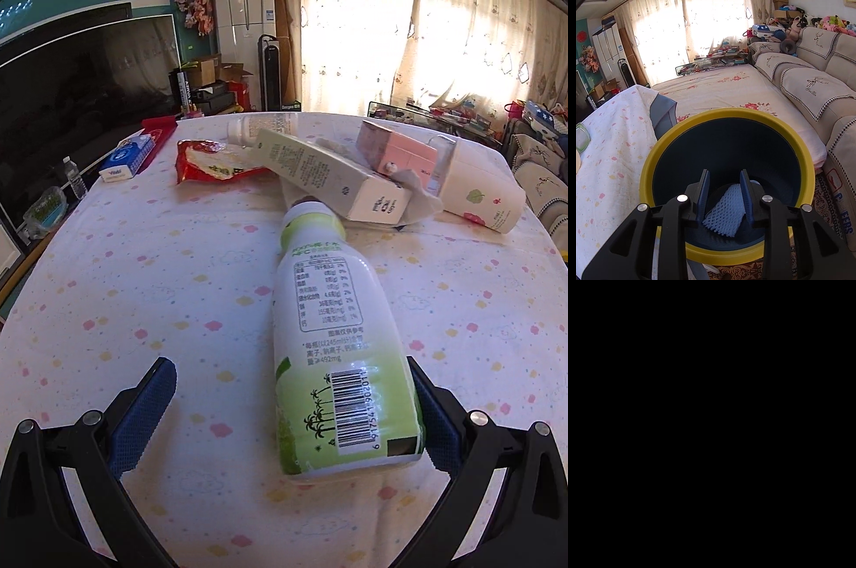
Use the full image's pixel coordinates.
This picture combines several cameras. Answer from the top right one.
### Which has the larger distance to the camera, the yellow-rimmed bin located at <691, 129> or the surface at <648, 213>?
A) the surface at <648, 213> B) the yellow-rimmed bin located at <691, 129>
B)

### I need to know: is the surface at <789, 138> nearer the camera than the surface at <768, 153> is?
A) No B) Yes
B)

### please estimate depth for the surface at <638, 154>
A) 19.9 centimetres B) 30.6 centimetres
A)

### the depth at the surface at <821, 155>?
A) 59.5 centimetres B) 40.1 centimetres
A)

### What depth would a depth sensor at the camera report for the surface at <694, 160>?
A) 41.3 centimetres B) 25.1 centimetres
B)

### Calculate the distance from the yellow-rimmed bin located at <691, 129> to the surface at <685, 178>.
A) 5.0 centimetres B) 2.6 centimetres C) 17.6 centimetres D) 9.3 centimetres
D)

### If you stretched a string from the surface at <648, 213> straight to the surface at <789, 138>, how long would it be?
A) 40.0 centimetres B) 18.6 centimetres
B)

